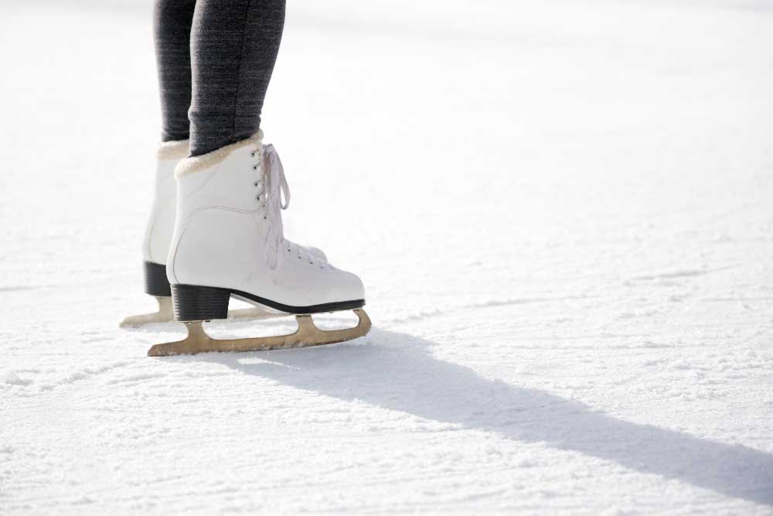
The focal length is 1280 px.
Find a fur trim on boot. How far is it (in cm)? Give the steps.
Pixel: (215, 155)
Opposite edges: (175, 172), (262, 136)
Size in the image = √((262 - 175)² + (172 - 136)²) = 94 px
Actual size ≈ 11.0 cm
Depth = focal length · actual size / size in the image = 1280 · 11.0 / 94 = 149.8 cm
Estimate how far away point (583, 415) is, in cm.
136.6
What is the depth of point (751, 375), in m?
1.48
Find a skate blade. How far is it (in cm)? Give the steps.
Pixel: (260, 343)
Opposite edges: (148, 352), (369, 329)
Size in the image = √((369 - 148)² + (352 - 329)²) = 222 px
Actual size ≈ 27.1 cm
Depth = focal length · actual size / size in the image = 1280 · 27.1 / 222 = 156.3 cm
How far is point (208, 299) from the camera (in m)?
1.51
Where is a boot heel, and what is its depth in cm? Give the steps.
Pixel: (199, 302)
Opposite edges: (173, 301), (227, 304)
Size in the image = √((227 - 173)² + (304 - 301)²) = 54 px
Actual size ≈ 6.4 cm
Depth = focal length · actual size / size in the image = 1280 · 6.4 / 54 = 151.7 cm
